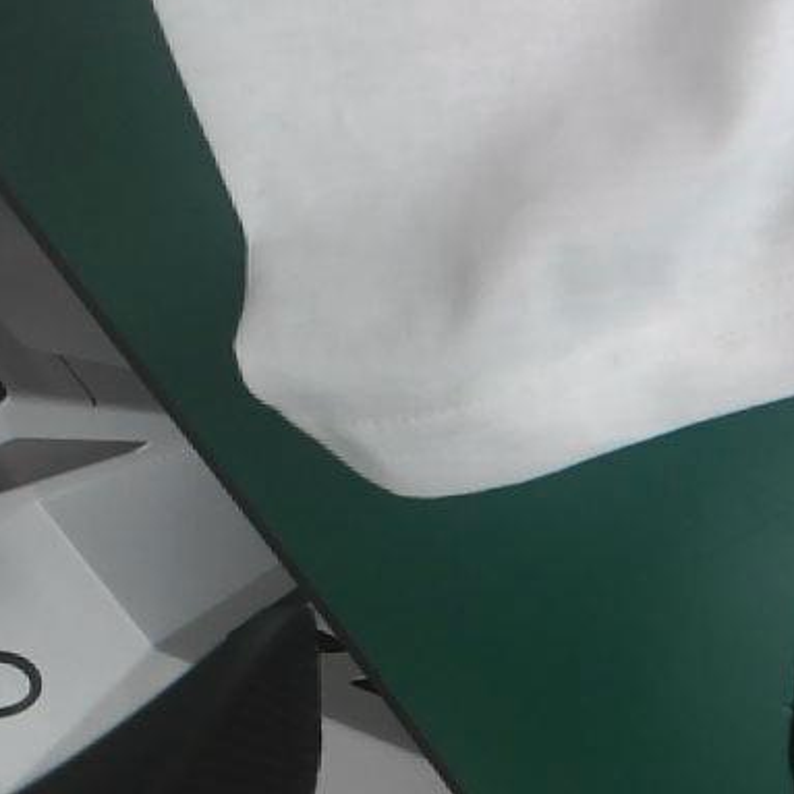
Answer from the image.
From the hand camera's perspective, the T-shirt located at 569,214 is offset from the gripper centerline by 44 millimeters up.
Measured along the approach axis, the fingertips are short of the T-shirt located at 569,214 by 70 millimeters.
